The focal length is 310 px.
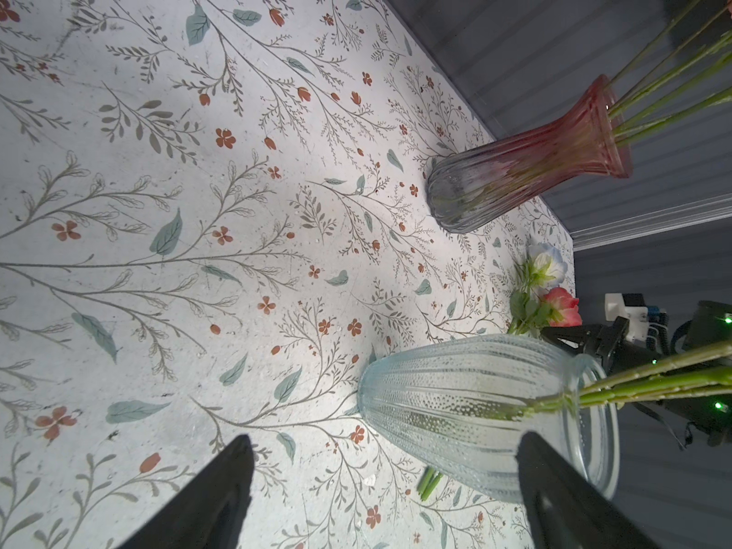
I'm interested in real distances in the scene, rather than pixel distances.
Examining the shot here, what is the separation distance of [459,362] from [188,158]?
0.250 m

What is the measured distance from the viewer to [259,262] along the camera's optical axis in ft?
0.882

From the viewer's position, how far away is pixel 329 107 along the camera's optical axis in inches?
13.64

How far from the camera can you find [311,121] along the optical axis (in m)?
0.328

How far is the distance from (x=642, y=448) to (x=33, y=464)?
90.9 centimetres

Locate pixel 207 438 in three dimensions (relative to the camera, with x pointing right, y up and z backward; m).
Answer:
(-0.111, -0.109, -0.225)

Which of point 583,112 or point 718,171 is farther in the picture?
point 718,171

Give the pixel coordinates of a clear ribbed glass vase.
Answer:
[469,408]

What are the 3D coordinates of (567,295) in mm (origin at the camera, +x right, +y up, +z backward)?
(384, -37, -561)

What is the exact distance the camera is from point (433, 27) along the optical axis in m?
0.501

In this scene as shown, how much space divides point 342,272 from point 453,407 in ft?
0.552

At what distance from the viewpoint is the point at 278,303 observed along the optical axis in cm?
27.4

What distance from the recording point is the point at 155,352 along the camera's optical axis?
21.6 cm

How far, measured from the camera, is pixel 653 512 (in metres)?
0.566

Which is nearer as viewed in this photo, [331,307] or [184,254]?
[184,254]

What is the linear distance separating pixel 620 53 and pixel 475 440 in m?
0.604

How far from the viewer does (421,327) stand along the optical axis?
382mm

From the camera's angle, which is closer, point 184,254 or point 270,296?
point 184,254
